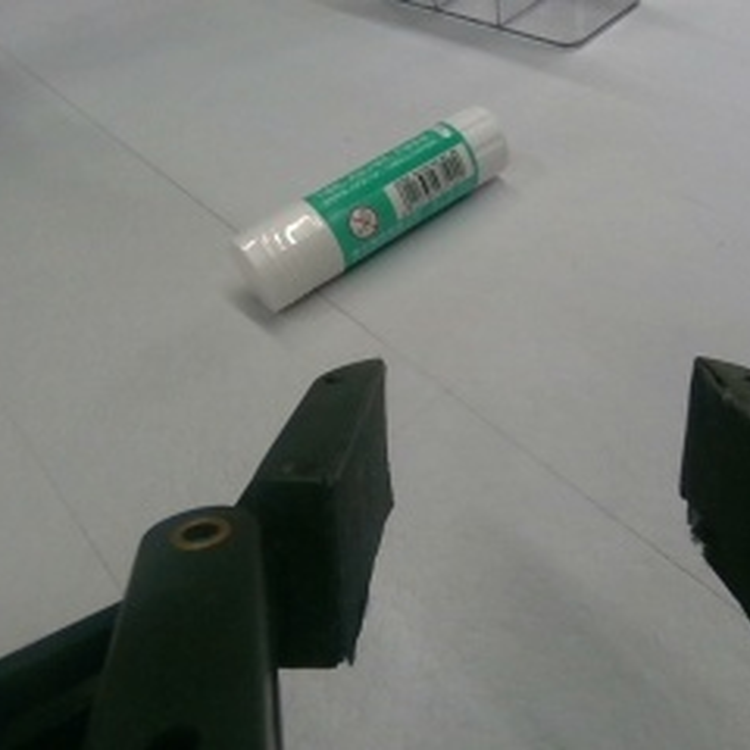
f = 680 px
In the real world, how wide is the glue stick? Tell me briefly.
About 24 mm.
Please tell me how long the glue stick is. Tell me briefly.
Roughly 96 mm.
